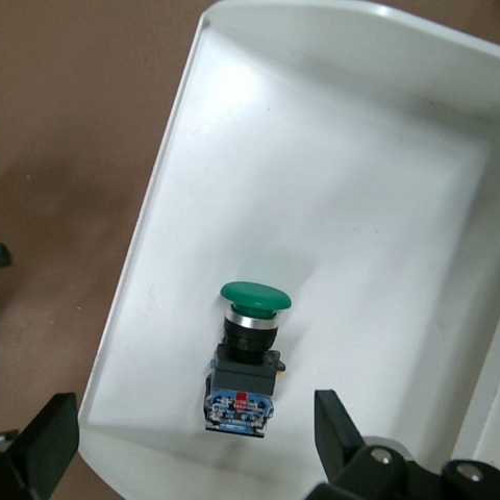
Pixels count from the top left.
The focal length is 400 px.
To be level with the green-capped button at (257,301), the gripper must still advance 1.9 inches.
You point straight at the green-capped button at (257,301) after moving 1.2 inches to the right and 1.1 inches up.
